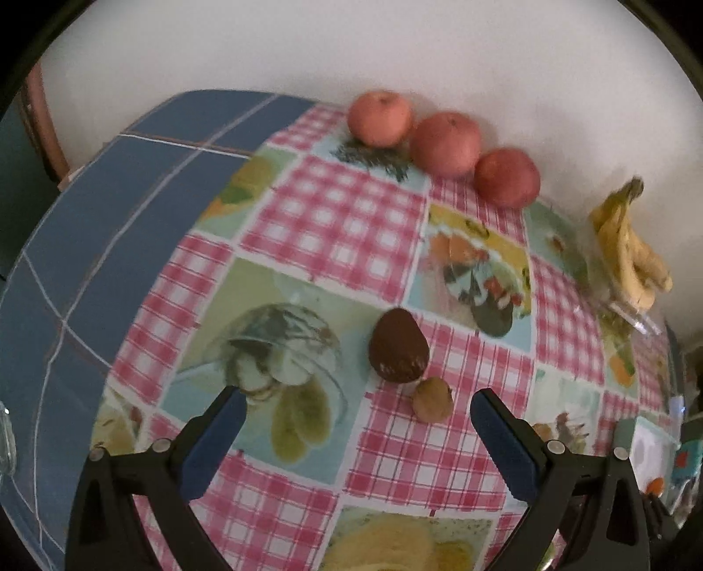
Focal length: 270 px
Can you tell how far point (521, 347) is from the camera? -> 18.4 centimeters, roughly.
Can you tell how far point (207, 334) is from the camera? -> 14.9 centimeters, roughly.
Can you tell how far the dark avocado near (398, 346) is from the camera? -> 14.2 centimeters, roughly.
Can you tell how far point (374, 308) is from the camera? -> 17.5 centimeters, roughly.
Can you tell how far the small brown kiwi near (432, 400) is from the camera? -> 13.8 centimeters, roughly.
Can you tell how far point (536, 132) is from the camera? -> 22.8 centimeters, roughly.
